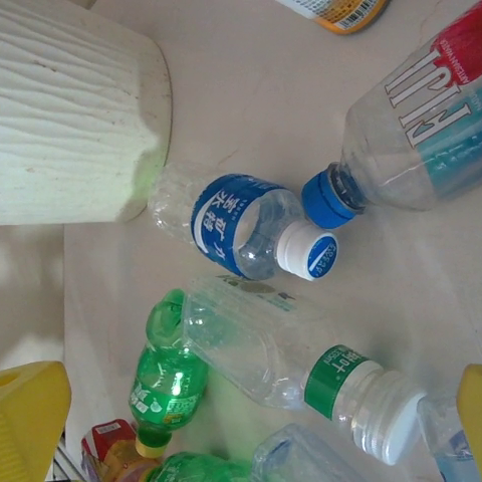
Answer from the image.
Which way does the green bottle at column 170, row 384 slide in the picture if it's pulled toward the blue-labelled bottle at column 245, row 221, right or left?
Right
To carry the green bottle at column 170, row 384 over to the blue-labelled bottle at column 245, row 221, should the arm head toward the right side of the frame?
Yes
